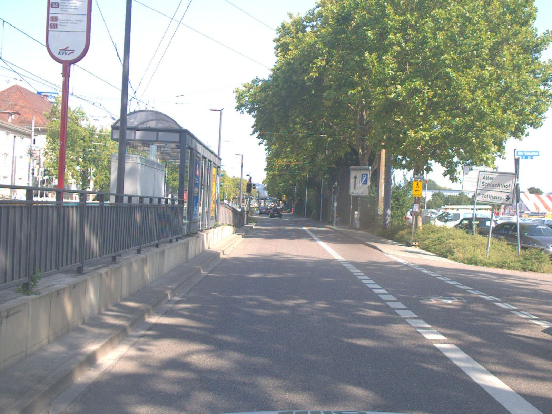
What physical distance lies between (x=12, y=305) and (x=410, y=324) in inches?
182

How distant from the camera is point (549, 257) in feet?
63.4

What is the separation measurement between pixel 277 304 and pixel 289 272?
427 cm

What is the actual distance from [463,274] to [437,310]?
5001 mm

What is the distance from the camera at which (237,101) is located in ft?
139

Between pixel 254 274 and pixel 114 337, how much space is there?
20.5 ft

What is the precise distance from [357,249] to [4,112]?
7476 cm

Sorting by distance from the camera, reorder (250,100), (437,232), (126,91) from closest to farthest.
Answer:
(126,91) < (437,232) < (250,100)

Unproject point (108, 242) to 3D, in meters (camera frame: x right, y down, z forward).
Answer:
(-2.31, 0.46, 7.76)

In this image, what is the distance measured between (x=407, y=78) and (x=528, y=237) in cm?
737

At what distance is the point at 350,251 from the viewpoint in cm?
1836

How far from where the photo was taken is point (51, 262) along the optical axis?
5778 millimetres

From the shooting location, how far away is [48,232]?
222 inches

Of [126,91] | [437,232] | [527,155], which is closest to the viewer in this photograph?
[126,91]

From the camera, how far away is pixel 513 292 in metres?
10.0

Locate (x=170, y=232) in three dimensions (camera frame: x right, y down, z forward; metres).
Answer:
(-2.26, 0.51, 12.05)

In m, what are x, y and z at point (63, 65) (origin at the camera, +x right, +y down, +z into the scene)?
(-2.53, -1.61, 6.72)

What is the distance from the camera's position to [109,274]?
23.7ft

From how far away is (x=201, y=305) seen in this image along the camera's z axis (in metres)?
8.18

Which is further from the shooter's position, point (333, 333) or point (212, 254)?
point (212, 254)

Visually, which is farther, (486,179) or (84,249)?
(486,179)

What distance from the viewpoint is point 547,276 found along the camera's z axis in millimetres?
13669

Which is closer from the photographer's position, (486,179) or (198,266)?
(198,266)
